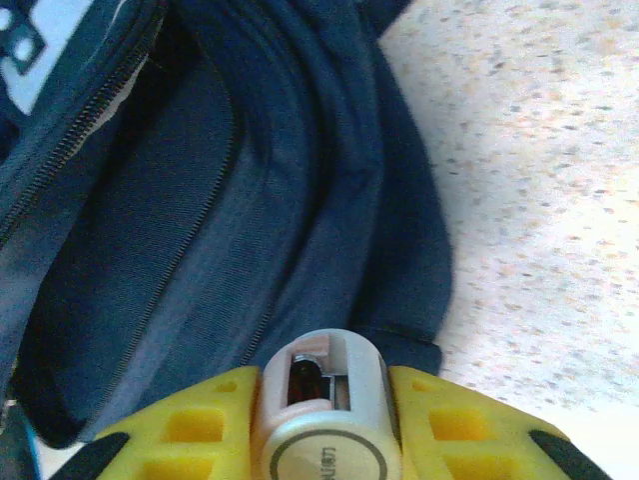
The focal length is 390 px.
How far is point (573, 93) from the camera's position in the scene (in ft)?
0.491

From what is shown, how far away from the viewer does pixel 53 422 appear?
207mm

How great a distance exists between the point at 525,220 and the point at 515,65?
6.5 cm

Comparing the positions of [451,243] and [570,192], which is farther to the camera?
[451,243]

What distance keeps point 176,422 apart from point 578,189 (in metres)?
0.160

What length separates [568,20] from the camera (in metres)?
0.148

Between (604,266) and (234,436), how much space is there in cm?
15.2

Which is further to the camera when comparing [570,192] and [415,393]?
[570,192]

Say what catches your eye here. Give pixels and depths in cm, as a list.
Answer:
- white cylinder [324, 420]: 6.4 cm

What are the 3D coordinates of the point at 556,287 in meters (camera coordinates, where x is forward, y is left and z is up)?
(0.159, -0.097, -0.018)

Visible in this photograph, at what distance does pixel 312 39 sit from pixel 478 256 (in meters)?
0.118

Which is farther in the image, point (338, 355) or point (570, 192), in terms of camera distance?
point (570, 192)

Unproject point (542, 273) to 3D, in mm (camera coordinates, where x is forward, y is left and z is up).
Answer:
(162, -92, -12)

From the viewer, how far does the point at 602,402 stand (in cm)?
15.3

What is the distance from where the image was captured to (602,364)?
5.97 inches

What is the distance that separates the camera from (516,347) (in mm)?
170

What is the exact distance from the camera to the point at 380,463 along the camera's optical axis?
2.62 inches

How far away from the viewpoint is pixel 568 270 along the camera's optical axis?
6.13 inches
